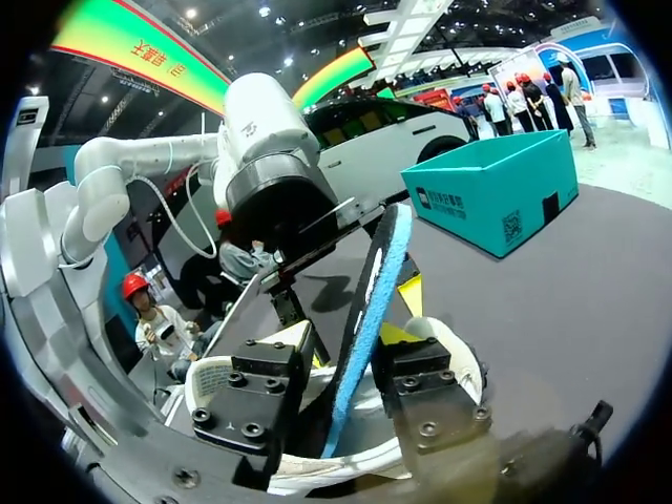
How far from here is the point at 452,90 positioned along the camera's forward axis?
17.164 ft

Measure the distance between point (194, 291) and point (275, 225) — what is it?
11.153 ft

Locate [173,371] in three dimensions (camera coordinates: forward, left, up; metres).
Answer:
(0.926, 1.028, -0.805)

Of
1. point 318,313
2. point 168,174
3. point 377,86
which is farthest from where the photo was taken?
point 377,86

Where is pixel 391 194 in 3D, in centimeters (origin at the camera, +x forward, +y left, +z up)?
(249.7, -61.0, 55.0)

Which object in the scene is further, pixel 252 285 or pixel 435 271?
pixel 252 285

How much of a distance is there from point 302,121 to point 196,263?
3065mm

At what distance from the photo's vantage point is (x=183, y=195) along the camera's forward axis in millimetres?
2465

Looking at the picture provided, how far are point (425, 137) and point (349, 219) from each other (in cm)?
266.5

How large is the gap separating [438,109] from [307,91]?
178.54 inches

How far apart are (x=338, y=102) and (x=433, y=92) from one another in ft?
17.81

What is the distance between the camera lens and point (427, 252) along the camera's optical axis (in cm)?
41.5

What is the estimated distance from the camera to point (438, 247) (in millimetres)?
412

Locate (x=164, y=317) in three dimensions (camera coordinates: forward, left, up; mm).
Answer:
(1186, 1270, -550)

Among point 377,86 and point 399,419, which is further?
point 377,86

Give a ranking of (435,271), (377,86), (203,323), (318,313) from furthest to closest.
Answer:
1. (377,86)
2. (203,323)
3. (318,313)
4. (435,271)

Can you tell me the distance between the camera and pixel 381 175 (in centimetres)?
242.0

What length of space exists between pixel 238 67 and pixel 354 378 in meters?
6.56

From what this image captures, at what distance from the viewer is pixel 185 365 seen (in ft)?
3.08

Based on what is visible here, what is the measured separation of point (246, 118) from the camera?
205 mm

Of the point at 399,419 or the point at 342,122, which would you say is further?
the point at 342,122

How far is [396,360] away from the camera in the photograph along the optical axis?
0.07m

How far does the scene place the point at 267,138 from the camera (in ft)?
0.63
